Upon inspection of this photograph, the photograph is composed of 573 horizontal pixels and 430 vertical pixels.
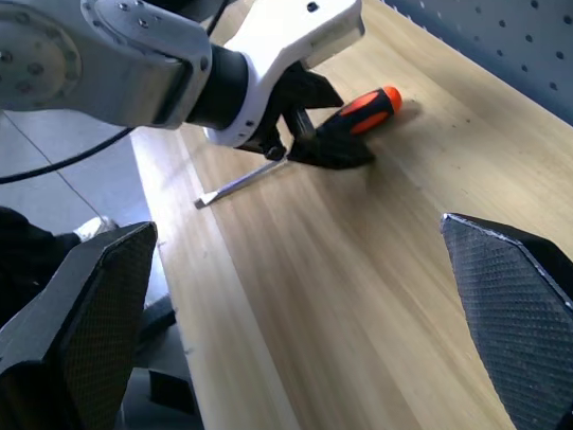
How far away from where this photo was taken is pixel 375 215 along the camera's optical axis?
27.9 centimetres

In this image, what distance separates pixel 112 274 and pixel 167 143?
1.129 feet

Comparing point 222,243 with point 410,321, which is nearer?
point 410,321

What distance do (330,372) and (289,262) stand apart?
0.251 ft

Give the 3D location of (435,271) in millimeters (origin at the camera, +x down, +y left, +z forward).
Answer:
(33, -86, 246)

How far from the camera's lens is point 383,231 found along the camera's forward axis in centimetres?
27.0

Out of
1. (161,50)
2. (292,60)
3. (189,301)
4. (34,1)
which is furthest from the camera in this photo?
(189,301)

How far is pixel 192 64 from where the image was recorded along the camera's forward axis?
0.214 meters

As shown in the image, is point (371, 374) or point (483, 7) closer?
point (371, 374)

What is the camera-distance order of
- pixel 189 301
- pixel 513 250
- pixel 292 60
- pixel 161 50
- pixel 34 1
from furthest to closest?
pixel 189 301, pixel 292 60, pixel 161 50, pixel 34 1, pixel 513 250

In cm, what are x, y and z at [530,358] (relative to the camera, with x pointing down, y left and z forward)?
(2.4, -4.1, 7.3)

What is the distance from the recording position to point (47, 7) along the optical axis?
166 millimetres

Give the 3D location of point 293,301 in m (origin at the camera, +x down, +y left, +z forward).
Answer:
(0.054, -0.004, 0.265)

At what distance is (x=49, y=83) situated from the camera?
0.595ft

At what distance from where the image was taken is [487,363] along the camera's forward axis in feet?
0.282

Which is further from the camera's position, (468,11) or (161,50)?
(468,11)

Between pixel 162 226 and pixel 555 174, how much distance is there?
278 millimetres

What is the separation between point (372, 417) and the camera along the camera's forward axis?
0.216 metres

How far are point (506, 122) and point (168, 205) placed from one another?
262 mm

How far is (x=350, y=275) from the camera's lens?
0.859 feet

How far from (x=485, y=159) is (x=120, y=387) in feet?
0.861

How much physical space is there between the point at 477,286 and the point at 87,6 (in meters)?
0.195

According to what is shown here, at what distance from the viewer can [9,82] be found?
0.173 meters
